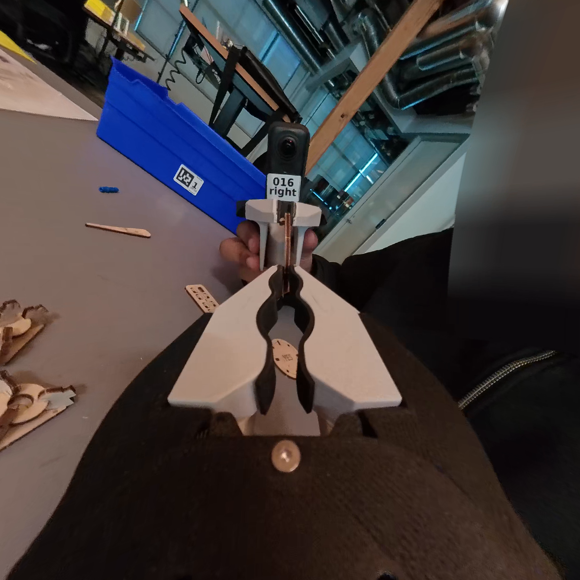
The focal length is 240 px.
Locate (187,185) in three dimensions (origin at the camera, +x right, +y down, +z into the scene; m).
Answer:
(-0.170, -0.173, 0.404)

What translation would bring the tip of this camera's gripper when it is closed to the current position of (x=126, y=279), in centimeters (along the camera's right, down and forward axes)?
(-13.7, 0.6, 5.0)

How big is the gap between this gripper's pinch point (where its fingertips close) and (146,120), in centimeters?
36.5

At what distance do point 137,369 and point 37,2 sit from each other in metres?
2.405

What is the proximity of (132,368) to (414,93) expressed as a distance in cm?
422.0

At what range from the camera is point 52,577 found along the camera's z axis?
1.45 inches

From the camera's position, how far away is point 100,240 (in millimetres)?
215

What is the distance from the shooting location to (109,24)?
8.617 ft

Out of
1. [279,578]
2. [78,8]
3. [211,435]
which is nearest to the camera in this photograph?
[279,578]

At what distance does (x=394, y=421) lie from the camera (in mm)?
60

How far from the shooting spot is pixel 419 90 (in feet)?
9.851

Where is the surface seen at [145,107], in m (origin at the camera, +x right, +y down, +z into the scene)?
(-0.202, -0.255, 0.340)

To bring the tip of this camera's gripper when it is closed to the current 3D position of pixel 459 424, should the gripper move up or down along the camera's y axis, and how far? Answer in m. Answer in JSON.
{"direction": "down", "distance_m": 0.047}

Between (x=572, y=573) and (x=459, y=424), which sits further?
(x=572, y=573)

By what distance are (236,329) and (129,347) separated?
11.9 centimetres

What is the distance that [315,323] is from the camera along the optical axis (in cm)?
9.1

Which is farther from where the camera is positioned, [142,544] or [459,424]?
[459,424]

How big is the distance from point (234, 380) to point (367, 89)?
3.127m

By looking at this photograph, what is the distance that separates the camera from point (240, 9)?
483.9cm

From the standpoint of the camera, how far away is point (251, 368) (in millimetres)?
73

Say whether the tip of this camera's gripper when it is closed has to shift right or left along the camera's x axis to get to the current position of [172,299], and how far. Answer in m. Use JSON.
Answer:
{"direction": "left", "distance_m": 0.107}

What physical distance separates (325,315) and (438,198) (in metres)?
3.368

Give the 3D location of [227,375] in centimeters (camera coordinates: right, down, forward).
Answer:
(-1.8, 2.5, 7.1)

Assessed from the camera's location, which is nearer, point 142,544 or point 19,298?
point 142,544

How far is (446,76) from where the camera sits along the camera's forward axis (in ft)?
8.715

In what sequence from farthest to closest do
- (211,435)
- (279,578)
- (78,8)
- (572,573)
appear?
(78,8) → (572,573) → (211,435) → (279,578)

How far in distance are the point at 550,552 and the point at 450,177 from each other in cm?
336.1
